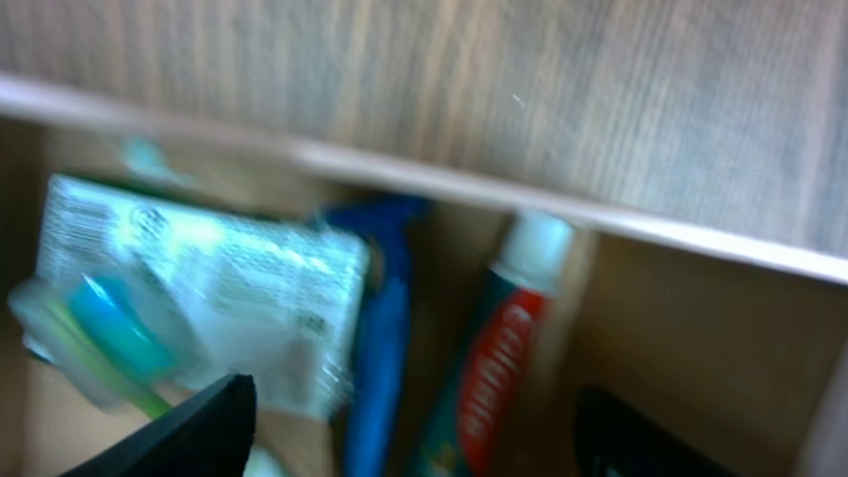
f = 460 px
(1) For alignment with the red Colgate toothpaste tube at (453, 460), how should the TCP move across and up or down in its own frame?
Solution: Right by 1.3cm, down by 5.6cm.
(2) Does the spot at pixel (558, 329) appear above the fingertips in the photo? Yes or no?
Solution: Yes.
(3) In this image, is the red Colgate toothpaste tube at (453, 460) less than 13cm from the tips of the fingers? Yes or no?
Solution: Yes.
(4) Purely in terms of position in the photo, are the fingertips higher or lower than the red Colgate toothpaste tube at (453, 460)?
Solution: Higher.
